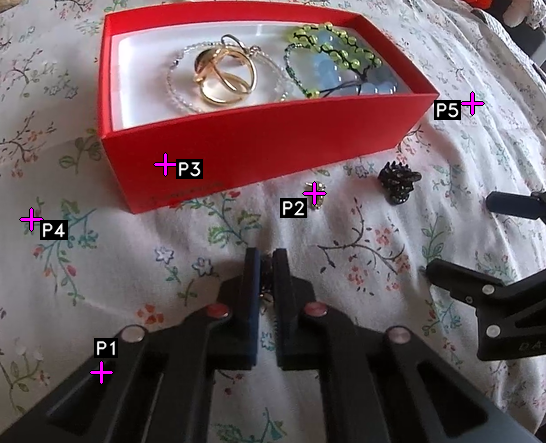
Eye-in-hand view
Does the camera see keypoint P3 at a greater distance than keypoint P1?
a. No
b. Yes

b

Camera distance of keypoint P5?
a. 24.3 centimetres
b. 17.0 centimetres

a

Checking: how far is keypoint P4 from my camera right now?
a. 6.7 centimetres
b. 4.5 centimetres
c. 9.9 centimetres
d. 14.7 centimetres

c

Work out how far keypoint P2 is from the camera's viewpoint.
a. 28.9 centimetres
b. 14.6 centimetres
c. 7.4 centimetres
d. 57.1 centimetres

b

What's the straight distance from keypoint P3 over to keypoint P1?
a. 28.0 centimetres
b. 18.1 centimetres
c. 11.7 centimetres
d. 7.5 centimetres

d

